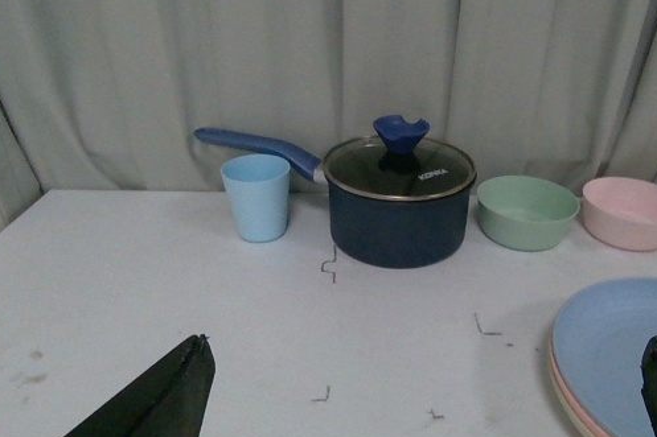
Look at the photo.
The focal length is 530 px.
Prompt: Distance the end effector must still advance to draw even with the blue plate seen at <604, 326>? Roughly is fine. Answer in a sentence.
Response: Along where the gripper points, the separation between its tips and the blue plate seen at <604, 326> is 29 centimeters.

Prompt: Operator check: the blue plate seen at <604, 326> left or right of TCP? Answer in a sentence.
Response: To line up with the blue plate seen at <604, 326>, the gripper must shift right.

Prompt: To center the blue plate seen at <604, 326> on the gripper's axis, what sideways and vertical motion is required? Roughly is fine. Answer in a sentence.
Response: To center the blue plate seen at <604, 326> on the tool axis, the gripper moves 20 centimeters right and 24 centimeters down.

